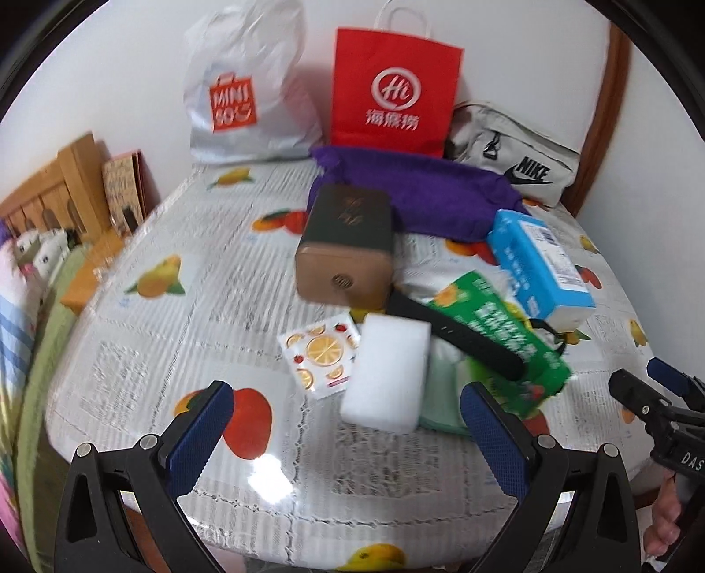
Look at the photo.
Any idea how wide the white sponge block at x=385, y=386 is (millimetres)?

roughly 48 millimetres

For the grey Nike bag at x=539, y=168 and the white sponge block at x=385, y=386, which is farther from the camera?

I'd go with the grey Nike bag.

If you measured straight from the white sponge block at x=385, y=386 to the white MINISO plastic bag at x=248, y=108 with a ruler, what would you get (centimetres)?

approx 44.2 centimetres

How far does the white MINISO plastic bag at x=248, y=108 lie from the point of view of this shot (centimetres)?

Close to 32.7 centimetres.

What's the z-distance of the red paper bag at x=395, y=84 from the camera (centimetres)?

35.7 centimetres.

